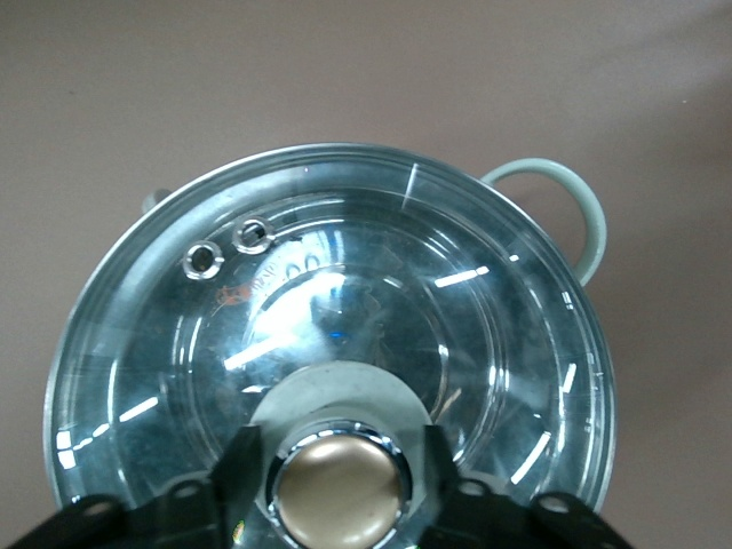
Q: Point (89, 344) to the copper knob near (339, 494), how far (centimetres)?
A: 12.3
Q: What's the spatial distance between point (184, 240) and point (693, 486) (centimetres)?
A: 41.5
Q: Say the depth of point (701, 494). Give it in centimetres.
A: 35.0
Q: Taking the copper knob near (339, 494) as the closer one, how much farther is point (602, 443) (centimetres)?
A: 5.8
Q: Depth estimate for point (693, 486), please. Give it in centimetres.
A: 34.9
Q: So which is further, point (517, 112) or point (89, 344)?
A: point (517, 112)
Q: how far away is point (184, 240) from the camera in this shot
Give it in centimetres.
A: 18.6
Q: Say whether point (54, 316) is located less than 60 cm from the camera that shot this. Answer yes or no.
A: yes
